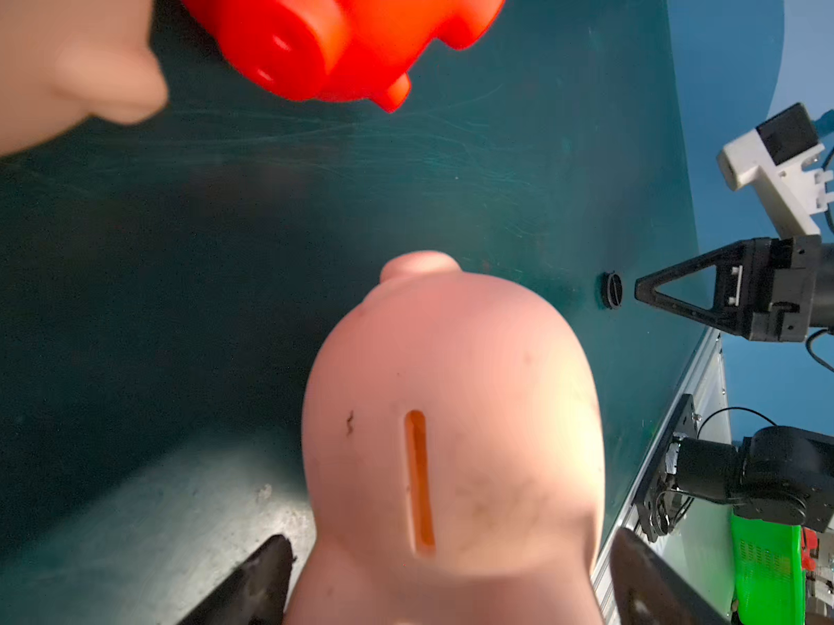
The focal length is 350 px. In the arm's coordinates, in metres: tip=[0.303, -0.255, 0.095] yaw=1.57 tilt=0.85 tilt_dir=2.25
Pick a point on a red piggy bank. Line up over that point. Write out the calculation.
Red piggy bank: pixel (335, 50)
Going straight down, the gripper lands at: (331, 450)
Gap right in the picture: about -0.026 m
Gap up in the picture: about 0.119 m
Picture right, in the arm's axes = (cos(yaw), sin(yaw)) = (cos(1.57), sin(1.57)) = (0.001, 1.000)
Picture up, in the arm's axes = (-sin(yaw), cos(yaw)) = (-1.000, 0.001)
Move = gap right * picture right + gap up * picture up = -0.026 * (0.001, 1.000) + 0.119 * (-1.000, 0.001) = (-0.119, -0.026) m
New position = tip + move = (0.303, -0.255) + (-0.119, -0.026) = (0.184, -0.281) m
Length of the move = sqrt((-0.119)^2 + (-0.026)^2) = 0.122 m
Lined up before the move (within 0.02 m)? 0.122 >= 0.02, so no
